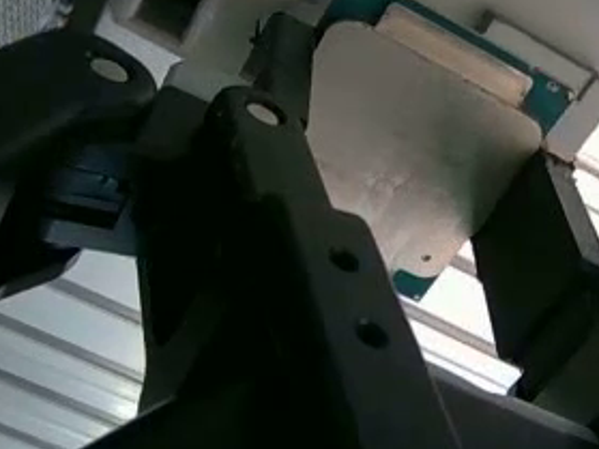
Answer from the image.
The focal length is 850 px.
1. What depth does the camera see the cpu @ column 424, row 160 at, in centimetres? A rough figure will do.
14
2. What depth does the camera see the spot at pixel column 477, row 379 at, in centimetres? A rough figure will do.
47
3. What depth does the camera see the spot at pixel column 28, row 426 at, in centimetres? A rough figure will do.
51
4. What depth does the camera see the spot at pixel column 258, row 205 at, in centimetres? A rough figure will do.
9
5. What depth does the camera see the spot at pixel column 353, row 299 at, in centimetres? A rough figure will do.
8
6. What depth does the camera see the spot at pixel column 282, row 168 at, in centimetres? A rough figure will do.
10
